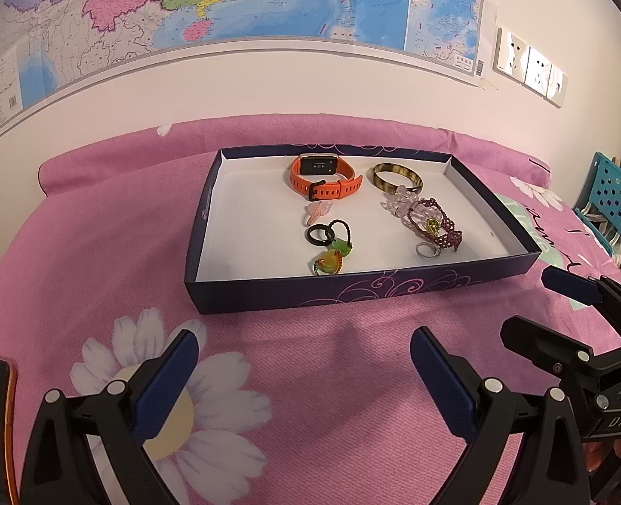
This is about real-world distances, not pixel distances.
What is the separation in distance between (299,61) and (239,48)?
8.0 cm

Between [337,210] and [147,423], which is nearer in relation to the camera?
[147,423]

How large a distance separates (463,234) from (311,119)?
239 mm

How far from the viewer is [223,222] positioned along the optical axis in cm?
21.6

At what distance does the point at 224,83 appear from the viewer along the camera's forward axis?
11.19 inches

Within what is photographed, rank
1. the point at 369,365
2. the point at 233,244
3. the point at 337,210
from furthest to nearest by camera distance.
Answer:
the point at 337,210 → the point at 233,244 → the point at 369,365

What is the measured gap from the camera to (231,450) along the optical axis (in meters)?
0.099

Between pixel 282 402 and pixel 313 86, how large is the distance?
1.163 ft

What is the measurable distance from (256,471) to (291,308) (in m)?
0.101

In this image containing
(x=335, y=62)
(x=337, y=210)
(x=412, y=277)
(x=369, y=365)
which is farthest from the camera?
(x=335, y=62)

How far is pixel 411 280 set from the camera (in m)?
0.163

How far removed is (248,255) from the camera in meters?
0.193

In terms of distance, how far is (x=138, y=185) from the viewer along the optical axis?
0.818 ft

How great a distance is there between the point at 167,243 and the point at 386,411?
199mm

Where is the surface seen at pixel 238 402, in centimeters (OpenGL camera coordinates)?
(-3.7, -7.9, -11.9)

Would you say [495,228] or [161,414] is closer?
[161,414]

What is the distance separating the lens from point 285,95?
1.020 feet

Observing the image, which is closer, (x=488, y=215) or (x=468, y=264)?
(x=468, y=264)

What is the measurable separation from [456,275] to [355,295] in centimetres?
7.7

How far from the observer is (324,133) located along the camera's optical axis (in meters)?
0.334

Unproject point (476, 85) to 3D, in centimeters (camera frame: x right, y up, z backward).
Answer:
(27.7, 27.7, -31.0)

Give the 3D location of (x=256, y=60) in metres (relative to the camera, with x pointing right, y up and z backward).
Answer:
(-0.068, 0.247, -0.271)

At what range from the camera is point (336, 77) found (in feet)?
0.986
